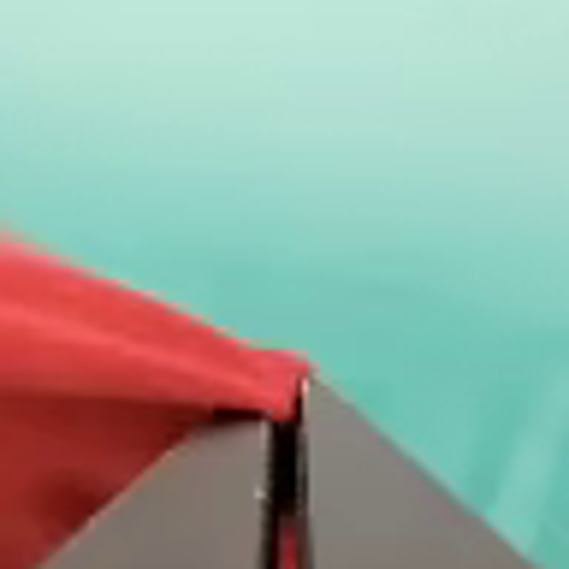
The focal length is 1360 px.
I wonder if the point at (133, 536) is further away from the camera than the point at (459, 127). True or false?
False.
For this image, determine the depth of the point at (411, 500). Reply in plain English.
Looks like 12.8 centimetres.
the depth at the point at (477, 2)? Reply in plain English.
67.5 centimetres from the camera.
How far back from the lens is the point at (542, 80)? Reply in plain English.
About 66.0 centimetres from the camera.
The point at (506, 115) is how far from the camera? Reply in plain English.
About 65.3 centimetres from the camera.
